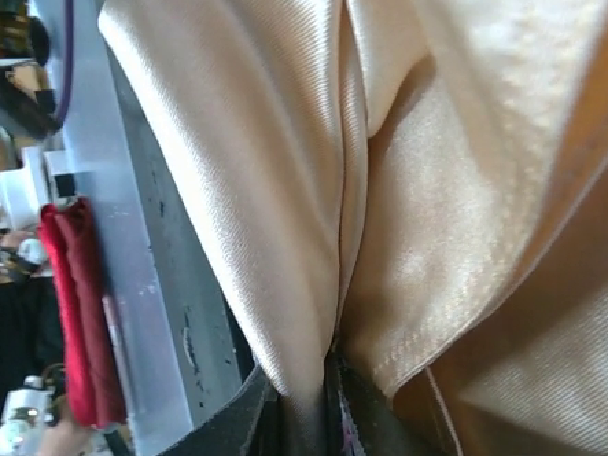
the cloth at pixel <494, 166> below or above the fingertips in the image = above
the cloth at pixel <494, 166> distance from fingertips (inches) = 3.3
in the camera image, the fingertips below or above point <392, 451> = above
